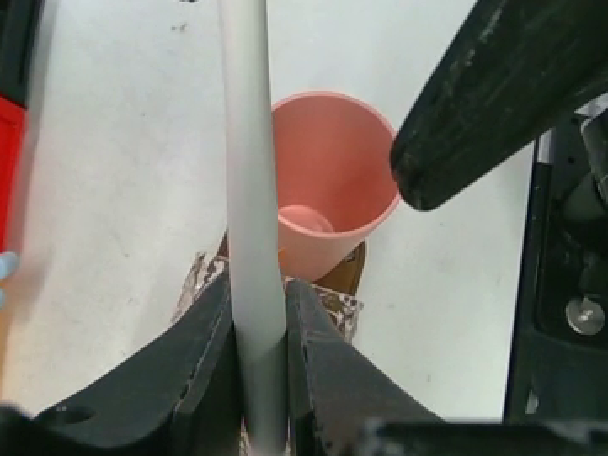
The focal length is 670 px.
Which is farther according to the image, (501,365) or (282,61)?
(282,61)

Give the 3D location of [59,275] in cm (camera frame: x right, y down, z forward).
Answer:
(-17.4, 3.3, 46.7)

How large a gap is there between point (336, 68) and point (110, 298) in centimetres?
26.8

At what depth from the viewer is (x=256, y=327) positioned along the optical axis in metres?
0.11

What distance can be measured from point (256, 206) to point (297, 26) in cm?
50.9

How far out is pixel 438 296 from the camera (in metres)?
0.50

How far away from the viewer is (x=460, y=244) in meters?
0.52

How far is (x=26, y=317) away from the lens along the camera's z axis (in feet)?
1.49

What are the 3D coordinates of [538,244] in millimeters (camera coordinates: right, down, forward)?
(184, 13, 526)

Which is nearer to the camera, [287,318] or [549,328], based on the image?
[287,318]

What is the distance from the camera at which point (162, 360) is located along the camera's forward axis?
0.309 feet

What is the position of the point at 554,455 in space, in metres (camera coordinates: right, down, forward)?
(0.012, 0.011, 0.033)

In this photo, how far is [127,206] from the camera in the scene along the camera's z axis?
494mm

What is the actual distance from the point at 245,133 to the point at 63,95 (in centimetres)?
47.3

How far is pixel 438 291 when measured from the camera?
1.649ft

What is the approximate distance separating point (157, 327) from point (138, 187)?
0.11 metres

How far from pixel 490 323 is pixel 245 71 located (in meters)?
0.44

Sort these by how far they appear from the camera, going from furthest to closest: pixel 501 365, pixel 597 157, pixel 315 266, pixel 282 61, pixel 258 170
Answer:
pixel 282 61 → pixel 501 365 → pixel 597 157 → pixel 315 266 → pixel 258 170

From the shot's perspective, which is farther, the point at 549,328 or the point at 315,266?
the point at 549,328

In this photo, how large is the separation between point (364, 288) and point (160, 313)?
0.15 meters

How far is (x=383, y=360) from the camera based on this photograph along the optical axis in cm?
47.7

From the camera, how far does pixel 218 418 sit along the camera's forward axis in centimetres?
9.7

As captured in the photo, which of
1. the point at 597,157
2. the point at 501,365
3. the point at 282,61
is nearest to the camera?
the point at 597,157
